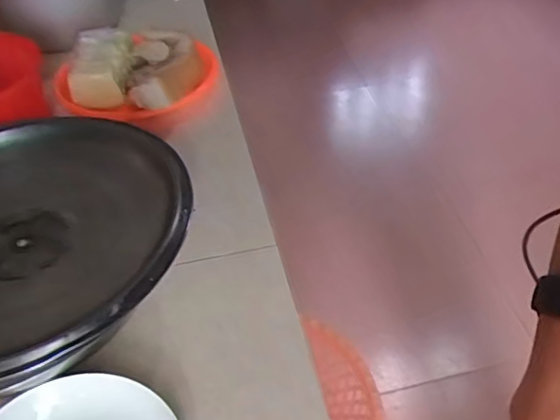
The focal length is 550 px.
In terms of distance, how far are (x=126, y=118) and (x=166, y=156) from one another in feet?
0.609

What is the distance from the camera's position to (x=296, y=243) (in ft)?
6.383

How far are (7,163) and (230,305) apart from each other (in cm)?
26.4

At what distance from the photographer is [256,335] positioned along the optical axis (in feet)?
1.645

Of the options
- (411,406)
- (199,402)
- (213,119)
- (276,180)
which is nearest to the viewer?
(199,402)

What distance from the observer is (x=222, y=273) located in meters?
0.554

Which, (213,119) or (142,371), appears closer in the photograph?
(142,371)

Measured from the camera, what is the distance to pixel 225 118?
73.7cm

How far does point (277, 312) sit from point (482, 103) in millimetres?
1430

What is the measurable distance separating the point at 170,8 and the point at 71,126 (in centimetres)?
65.1

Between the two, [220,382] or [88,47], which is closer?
[220,382]

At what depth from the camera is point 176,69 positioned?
750mm

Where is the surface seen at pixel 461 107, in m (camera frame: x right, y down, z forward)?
(0.580, -0.328, 1.763)

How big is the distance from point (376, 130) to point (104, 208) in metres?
1.462

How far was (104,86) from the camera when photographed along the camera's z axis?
0.741m

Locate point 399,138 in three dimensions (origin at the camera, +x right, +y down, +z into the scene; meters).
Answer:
(0.400, -0.239, 1.844)

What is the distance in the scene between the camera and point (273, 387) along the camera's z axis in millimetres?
466

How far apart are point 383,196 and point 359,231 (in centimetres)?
15.8

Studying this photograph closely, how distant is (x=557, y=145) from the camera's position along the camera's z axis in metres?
1.822

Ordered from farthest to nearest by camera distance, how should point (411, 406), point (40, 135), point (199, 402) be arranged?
point (411, 406) > point (40, 135) > point (199, 402)

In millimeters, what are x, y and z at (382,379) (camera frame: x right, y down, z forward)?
(229, 380, 1232)

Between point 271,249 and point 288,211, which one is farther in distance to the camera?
point 288,211

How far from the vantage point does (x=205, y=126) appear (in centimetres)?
72.8
